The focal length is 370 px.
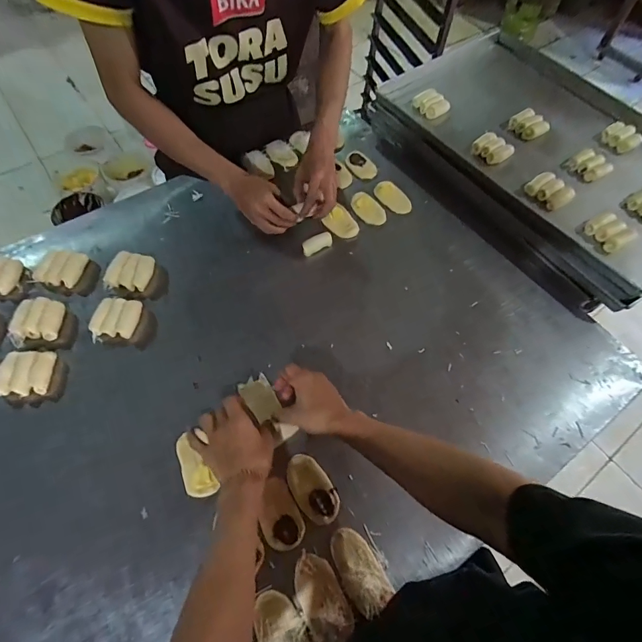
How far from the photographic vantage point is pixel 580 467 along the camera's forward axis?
133.8cm

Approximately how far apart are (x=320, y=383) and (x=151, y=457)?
0.923ft

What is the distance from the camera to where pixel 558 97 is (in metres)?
0.936

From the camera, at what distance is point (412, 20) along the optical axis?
1555mm

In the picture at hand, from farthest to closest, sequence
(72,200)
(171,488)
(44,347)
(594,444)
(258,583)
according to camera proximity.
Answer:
(72,200) > (594,444) > (44,347) > (171,488) > (258,583)

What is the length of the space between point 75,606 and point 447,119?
3.652 ft

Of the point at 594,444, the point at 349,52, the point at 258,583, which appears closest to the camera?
the point at 258,583

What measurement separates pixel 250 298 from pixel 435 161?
52.6 centimetres

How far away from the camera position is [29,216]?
1.960 meters

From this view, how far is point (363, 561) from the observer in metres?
0.497

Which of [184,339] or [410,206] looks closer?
[184,339]

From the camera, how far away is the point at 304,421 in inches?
20.63

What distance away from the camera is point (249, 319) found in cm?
67.7

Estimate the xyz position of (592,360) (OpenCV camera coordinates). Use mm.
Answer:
(466, 68, 643)

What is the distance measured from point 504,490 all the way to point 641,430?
4.859 feet

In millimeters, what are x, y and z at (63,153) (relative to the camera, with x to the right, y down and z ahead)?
(-1374, -891, 1995)

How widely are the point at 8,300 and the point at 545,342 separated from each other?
970 millimetres

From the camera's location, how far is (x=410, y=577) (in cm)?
49.8

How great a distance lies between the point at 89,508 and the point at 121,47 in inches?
27.86

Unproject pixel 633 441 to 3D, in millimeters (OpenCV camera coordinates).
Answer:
(1160, 448, 1388)

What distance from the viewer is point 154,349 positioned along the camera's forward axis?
0.641 metres

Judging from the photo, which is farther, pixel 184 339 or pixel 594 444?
pixel 594 444
